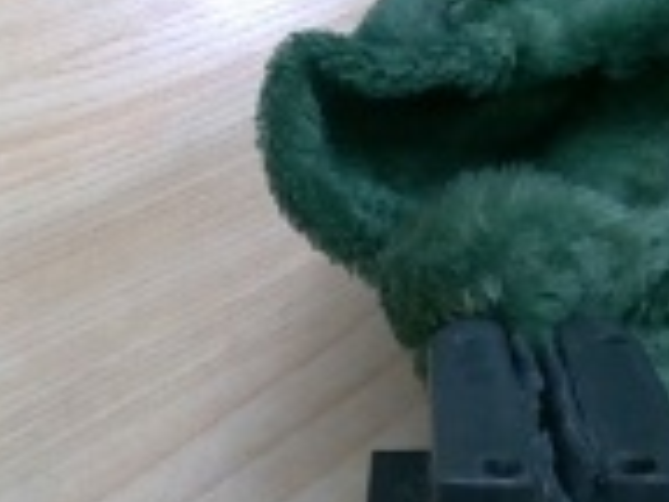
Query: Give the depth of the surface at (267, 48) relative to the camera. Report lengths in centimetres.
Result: 26.2 centimetres, roughly.
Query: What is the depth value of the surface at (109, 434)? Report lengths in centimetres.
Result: It's 19.8 centimetres away.
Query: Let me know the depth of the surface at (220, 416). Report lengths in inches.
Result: The camera is 7.9 inches from the surface at (220, 416).
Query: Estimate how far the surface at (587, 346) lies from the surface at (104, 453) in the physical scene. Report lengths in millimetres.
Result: Around 124 millimetres.
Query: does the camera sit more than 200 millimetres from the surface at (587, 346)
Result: nope
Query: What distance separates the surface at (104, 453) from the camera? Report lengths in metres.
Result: The camera is 0.196 metres from the surface at (104, 453).
